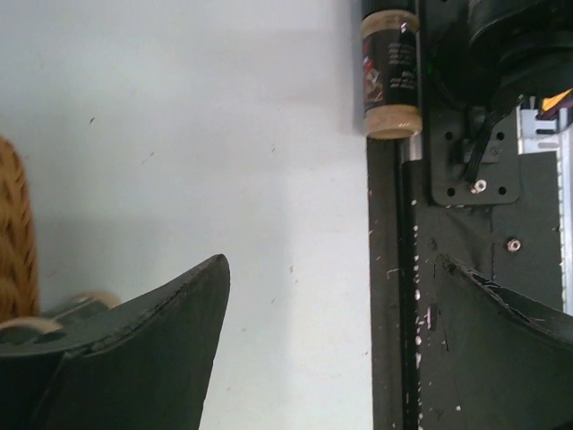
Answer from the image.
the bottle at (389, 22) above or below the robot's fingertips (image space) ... Above.
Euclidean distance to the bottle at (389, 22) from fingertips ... 179 mm.
